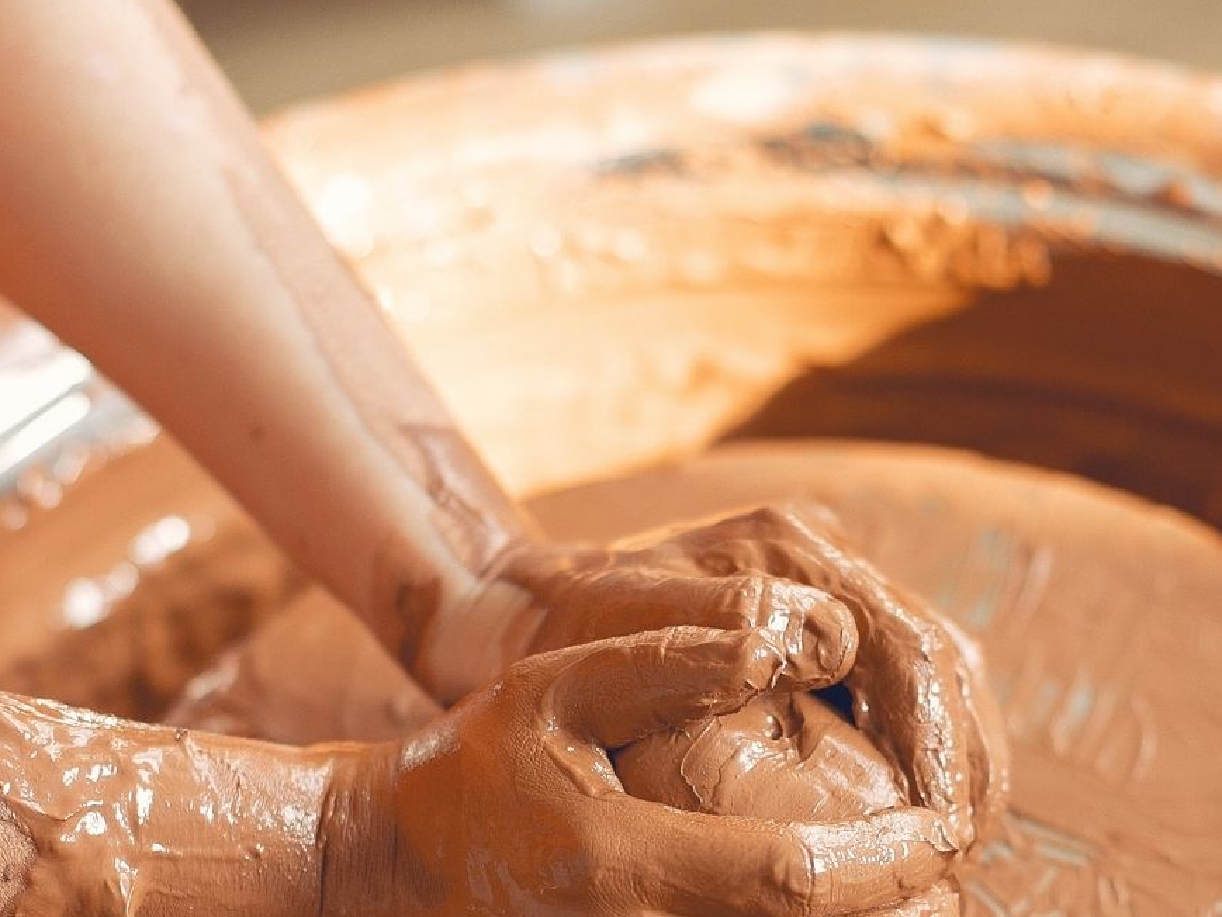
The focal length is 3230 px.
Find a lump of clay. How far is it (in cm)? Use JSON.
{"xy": [767, 765], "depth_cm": 65.0}
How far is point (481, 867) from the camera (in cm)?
63.1
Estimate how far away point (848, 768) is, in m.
0.65
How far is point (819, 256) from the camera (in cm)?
88.2
